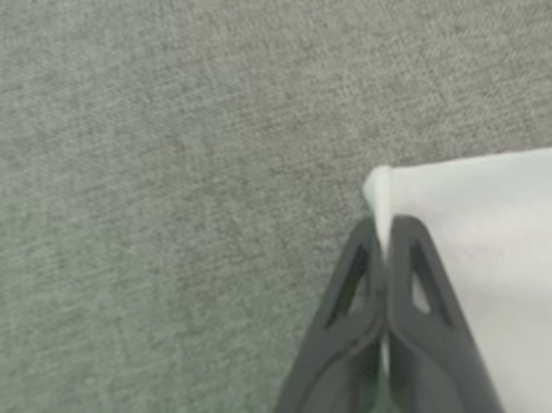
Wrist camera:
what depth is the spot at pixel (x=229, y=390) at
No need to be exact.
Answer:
97 millimetres.
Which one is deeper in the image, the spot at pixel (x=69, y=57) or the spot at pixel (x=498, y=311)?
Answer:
The spot at pixel (x=69, y=57).
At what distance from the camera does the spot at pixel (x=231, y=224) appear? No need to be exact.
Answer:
107 millimetres.
